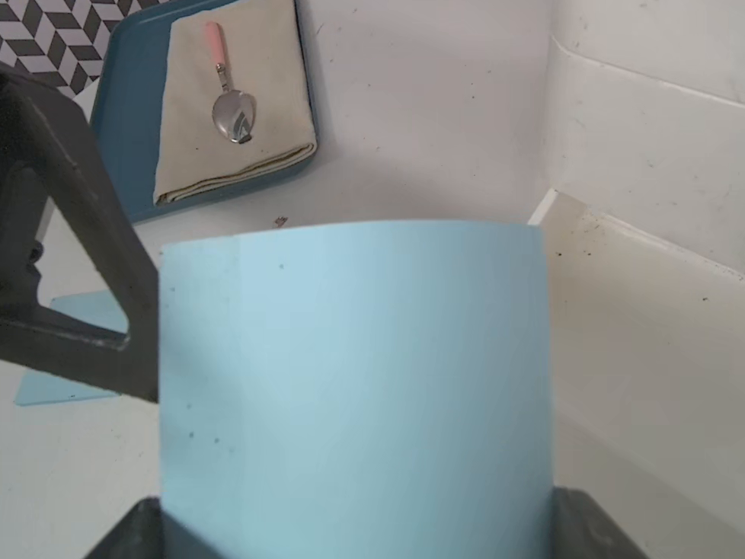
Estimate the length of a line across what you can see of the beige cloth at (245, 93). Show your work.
True size ≈ 13.9 cm
Edge pixels: (163, 107), (306, 84)
Size in the image = sqrt((306 - 163)^2 + (107 - 84)^2) = 145 px
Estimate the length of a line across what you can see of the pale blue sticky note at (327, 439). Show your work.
True size ≈ 6.9 cm
Edge pixels: (160, 441), (551, 438)
Size in the image = sqrt((551 - 160)^2 + (441 - 438)^2) = 391 px
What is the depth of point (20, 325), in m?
0.118
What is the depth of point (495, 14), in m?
0.468
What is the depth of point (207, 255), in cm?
8.4
